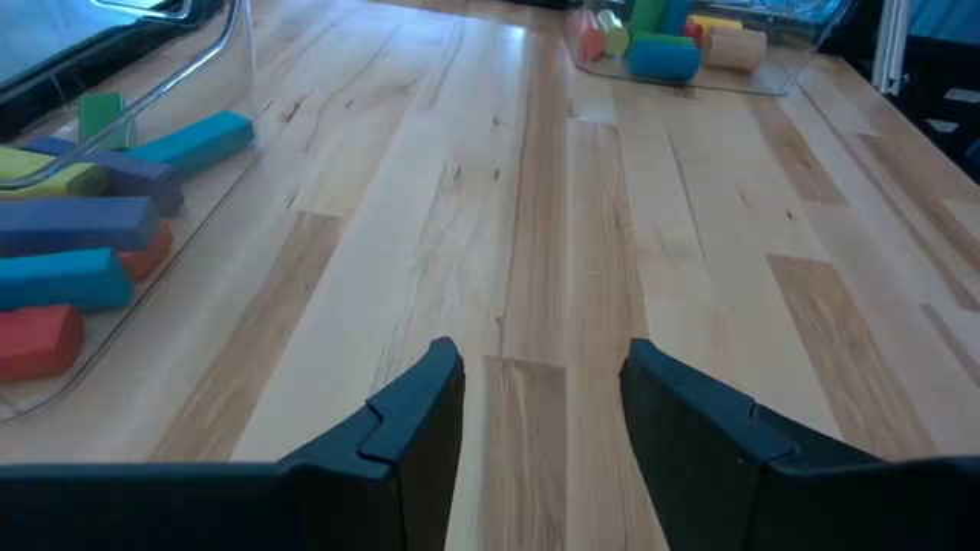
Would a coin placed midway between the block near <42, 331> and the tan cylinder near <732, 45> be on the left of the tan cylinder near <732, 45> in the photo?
yes
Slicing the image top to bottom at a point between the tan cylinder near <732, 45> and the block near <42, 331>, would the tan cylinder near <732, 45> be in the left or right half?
right
